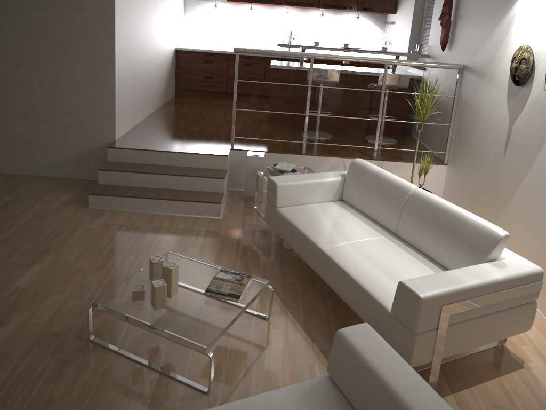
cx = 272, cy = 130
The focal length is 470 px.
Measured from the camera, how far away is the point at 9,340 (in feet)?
8.30

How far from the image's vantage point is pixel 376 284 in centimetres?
263

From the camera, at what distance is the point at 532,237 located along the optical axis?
3313mm

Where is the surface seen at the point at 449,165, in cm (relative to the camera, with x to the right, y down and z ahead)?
(185, 37, 488)

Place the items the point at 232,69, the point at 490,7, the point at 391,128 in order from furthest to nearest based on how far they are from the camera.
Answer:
the point at 232,69
the point at 391,128
the point at 490,7

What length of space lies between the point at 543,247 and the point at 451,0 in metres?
2.84

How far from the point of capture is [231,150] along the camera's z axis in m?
4.91

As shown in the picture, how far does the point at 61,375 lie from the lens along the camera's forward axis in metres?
2.32

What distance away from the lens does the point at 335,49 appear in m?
5.75

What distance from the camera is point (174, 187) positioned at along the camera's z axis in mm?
4470

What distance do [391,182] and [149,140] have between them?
270 centimetres

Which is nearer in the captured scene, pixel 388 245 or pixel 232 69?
pixel 388 245

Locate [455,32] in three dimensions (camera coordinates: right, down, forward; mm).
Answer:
(1946, -1036, 4974)

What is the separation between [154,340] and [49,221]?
73.0 inches

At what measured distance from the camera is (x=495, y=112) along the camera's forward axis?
13.1 ft

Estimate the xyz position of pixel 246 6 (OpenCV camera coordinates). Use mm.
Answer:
(-464, -2137, 8052)

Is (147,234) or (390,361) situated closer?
(390,361)

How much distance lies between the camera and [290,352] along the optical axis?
8.54 ft

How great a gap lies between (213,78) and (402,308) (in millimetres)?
5896

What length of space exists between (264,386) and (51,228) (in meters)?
2.36

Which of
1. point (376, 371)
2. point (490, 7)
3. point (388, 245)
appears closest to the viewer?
point (376, 371)

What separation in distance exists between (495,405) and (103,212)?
130 inches

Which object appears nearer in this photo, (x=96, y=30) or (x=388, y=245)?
(x=388, y=245)
